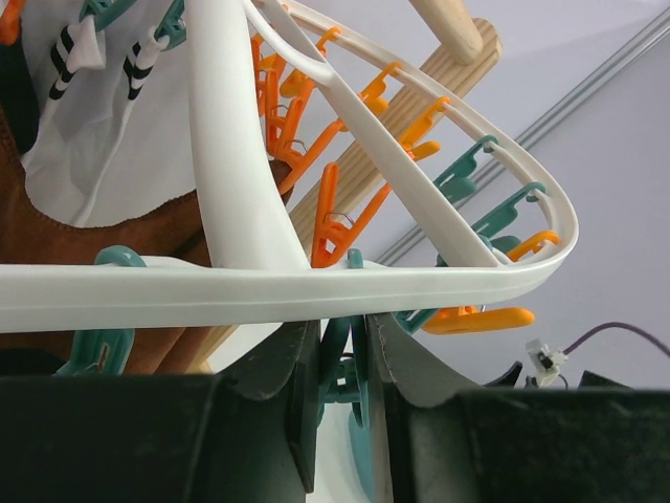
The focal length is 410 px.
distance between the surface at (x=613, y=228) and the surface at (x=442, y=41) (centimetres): 67.0
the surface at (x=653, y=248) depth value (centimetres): 75.7
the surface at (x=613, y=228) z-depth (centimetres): 79.8
